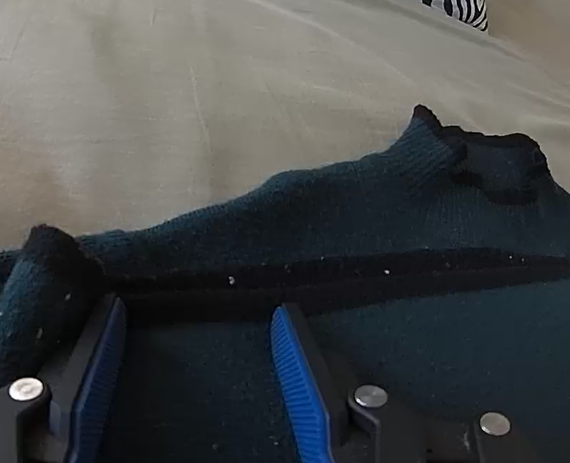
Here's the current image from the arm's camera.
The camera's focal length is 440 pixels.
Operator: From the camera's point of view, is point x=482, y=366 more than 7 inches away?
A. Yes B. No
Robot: B
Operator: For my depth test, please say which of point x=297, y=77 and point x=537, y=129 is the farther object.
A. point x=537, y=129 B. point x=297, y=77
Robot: A
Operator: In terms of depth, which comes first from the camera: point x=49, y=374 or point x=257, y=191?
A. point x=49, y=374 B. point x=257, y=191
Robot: A
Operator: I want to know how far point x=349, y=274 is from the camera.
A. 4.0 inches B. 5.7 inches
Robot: B
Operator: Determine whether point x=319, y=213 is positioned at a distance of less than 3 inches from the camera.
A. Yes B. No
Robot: B
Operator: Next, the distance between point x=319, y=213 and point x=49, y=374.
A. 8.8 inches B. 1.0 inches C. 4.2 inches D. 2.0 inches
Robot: C
